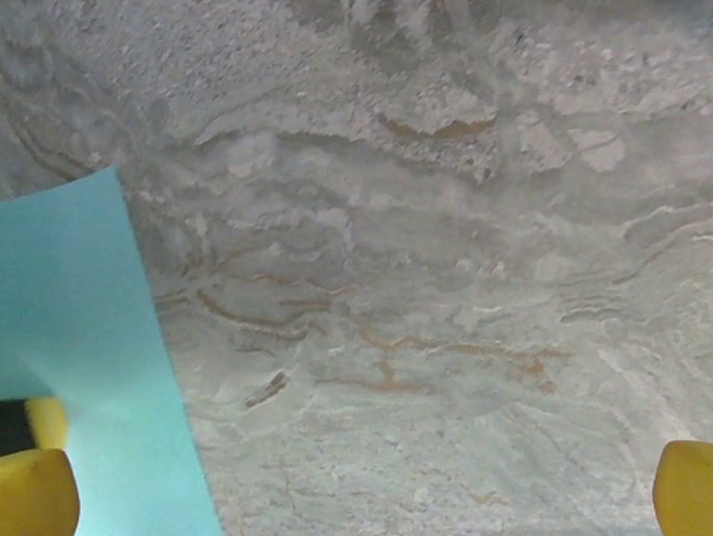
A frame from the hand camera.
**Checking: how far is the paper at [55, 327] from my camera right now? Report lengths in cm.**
28.4 centimetres

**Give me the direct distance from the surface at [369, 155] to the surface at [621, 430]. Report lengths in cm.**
12.0 centimetres

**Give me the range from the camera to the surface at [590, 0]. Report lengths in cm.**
17.2 centimetres

